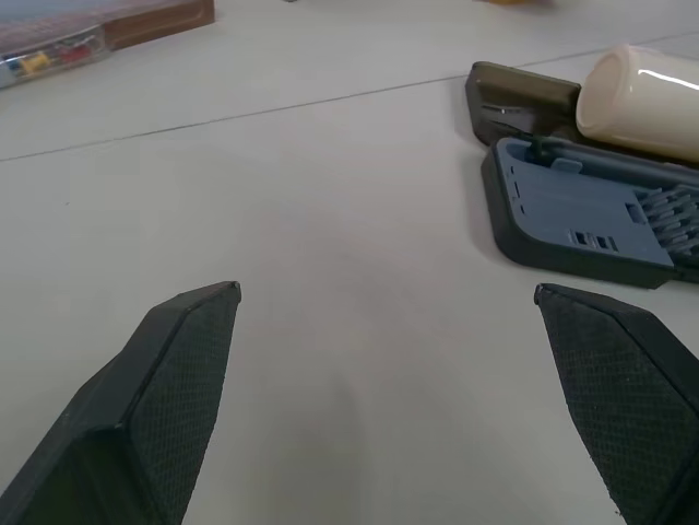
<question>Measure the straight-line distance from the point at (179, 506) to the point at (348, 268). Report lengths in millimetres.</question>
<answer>The distance is about 117 millimetres.</answer>
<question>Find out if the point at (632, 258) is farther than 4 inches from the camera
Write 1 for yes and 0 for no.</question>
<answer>1</answer>
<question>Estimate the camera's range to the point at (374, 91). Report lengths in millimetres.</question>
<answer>Depth: 268 millimetres.</answer>
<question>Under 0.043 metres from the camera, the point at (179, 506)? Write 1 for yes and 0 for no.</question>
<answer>0</answer>
